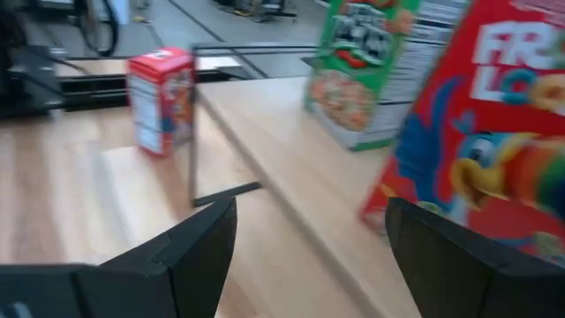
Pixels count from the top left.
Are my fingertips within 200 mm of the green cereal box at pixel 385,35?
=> Yes.
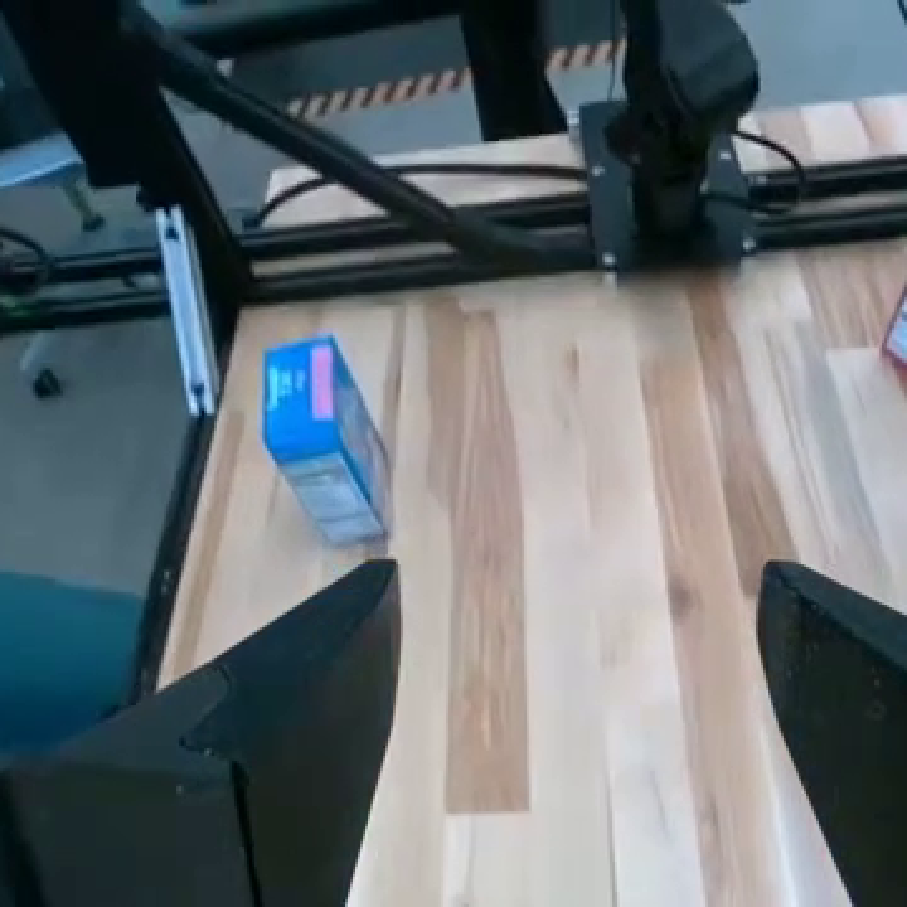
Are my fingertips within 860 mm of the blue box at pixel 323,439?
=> Yes.
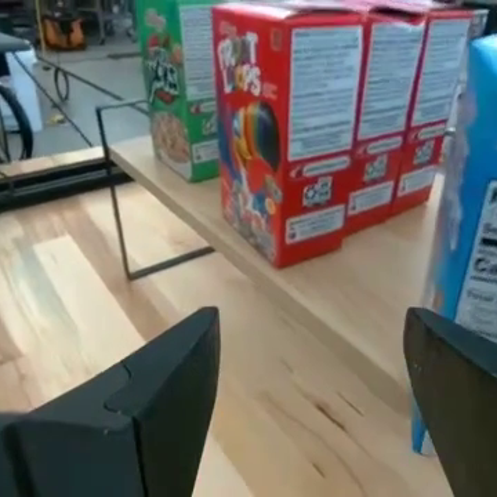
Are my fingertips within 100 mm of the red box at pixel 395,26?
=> No.
